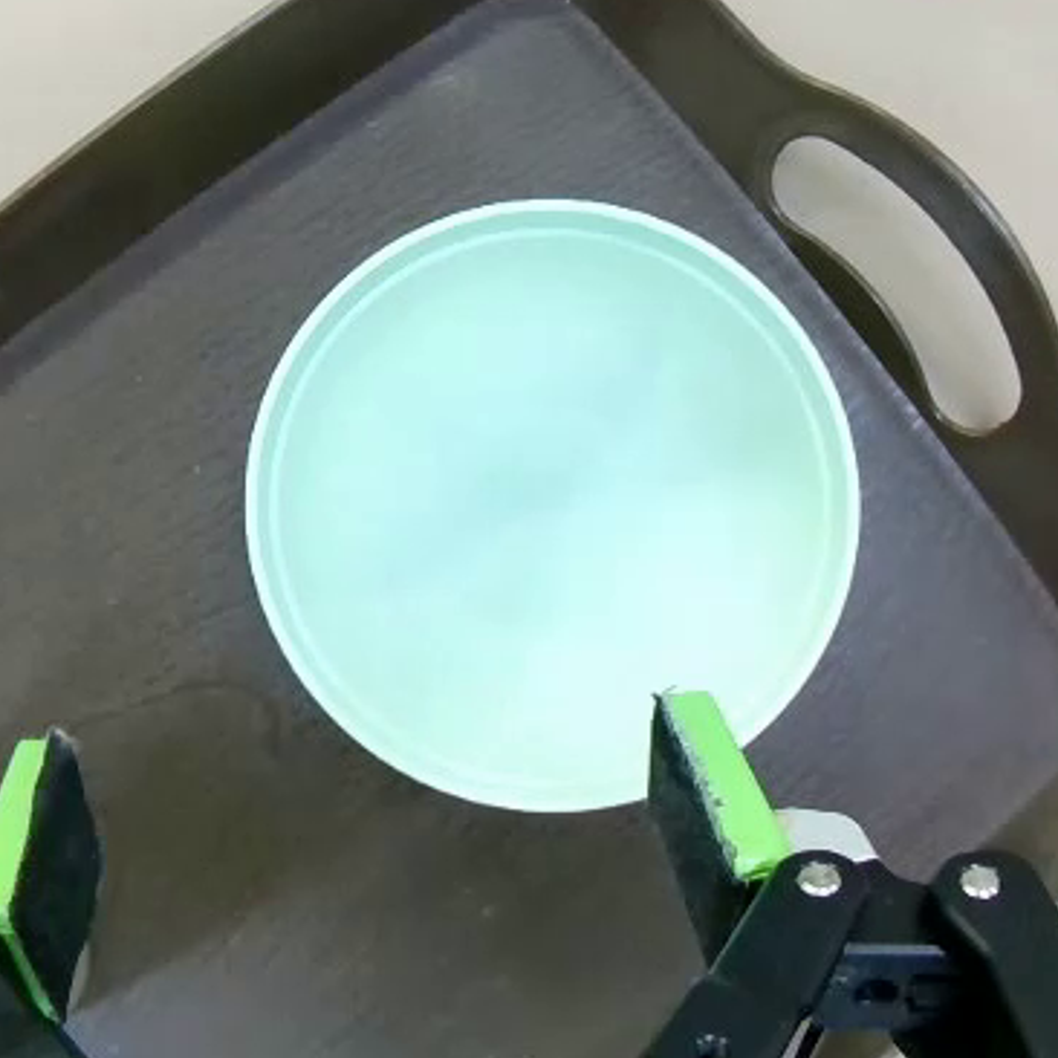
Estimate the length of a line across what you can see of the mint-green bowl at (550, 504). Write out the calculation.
Real size ≈ 11.3 cm
Edges: (280, 643), (823, 357)
Size in the image = √((823 - 280)² + (643 - 357)²) = 614 px
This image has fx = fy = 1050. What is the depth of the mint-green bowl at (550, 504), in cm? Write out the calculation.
Distance from the camera = focal length × real size / size in the image = 1050 × 11.3 / 614 = 19.3 cm
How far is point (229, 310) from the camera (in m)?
0.25
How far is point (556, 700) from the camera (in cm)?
18.8
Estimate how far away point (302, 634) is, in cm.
18.4
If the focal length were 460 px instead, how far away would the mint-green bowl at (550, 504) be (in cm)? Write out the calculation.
Distance from the camera = focal length × real size / size in the image = 460 × 11.3 / 614 = 8.5 cm
